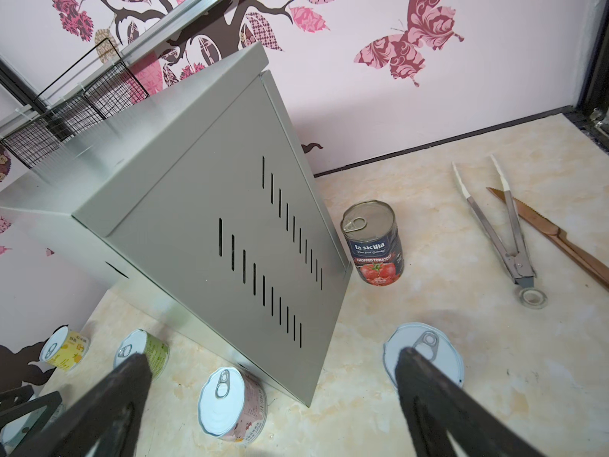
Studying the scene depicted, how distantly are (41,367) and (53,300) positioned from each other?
0.157 m

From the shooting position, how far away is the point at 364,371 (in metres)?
0.360

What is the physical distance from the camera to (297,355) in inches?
12.65

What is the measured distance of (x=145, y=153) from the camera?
0.145 meters

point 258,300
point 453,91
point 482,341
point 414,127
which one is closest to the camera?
point 258,300

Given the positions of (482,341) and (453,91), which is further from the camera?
(453,91)

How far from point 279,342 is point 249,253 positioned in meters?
0.110

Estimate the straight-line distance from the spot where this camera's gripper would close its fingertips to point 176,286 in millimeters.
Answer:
107

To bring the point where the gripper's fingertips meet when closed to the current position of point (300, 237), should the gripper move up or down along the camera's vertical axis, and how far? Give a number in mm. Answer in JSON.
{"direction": "up", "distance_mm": 37}

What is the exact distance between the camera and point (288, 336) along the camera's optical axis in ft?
0.987

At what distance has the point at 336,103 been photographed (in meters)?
0.593

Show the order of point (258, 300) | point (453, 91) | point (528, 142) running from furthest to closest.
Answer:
point (453, 91), point (528, 142), point (258, 300)

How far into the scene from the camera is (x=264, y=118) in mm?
240

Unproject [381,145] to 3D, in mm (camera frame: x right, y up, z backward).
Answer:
(183, 192, -647)

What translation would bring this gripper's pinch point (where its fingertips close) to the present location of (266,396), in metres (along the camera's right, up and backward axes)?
(-0.044, -0.182, -0.283)

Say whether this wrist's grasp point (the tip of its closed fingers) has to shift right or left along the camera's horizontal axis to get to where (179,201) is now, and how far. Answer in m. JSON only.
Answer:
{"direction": "left", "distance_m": 0.074}

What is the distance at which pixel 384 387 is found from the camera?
341 mm

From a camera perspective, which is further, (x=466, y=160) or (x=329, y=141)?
(x=329, y=141)

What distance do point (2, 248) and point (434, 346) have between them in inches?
36.52

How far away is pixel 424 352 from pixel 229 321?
0.210 meters

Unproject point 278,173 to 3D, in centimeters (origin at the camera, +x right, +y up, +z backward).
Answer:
(-2.9, 5.5, -26.6)

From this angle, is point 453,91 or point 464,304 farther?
point 453,91

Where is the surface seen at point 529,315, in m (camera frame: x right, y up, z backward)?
(0.258, -0.094, -0.342)

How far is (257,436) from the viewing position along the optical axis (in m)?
0.349

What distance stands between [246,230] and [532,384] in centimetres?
32.9

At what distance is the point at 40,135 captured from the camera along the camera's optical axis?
2.048ft

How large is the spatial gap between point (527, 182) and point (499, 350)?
26.5 cm
